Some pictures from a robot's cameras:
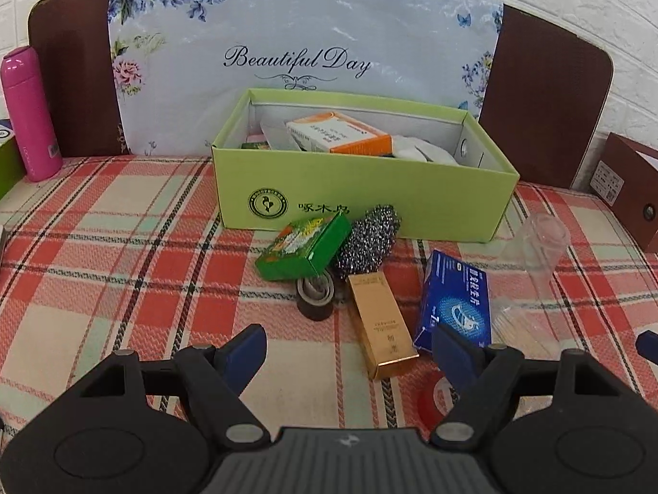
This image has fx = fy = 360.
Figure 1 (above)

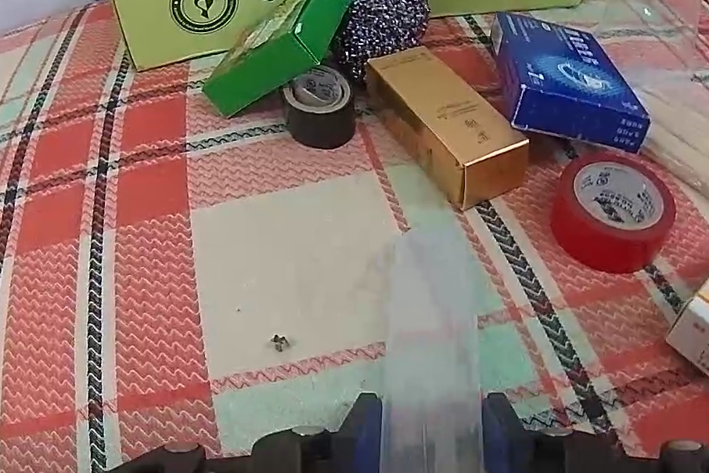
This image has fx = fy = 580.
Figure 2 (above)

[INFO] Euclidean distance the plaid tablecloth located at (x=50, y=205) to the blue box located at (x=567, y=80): 23 cm
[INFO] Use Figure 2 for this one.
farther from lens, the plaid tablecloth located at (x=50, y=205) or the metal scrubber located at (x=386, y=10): the metal scrubber
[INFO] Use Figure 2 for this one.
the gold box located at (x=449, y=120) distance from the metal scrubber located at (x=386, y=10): 8 cm
